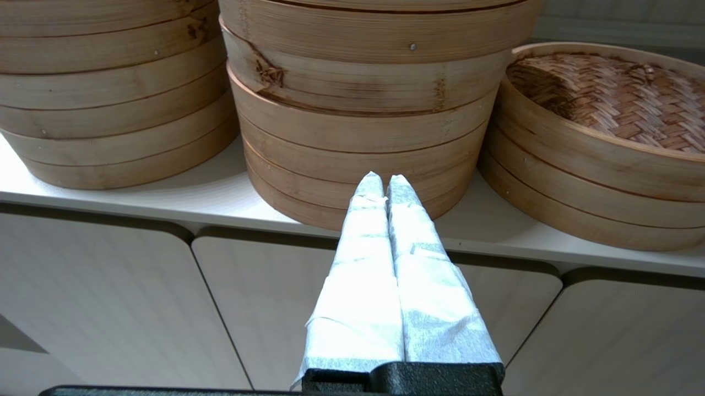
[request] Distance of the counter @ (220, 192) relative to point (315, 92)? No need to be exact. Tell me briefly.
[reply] approx 19 cm
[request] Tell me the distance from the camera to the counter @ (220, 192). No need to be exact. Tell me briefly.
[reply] About 39 cm.
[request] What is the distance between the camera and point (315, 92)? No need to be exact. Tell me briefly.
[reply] I'd say 25 cm.
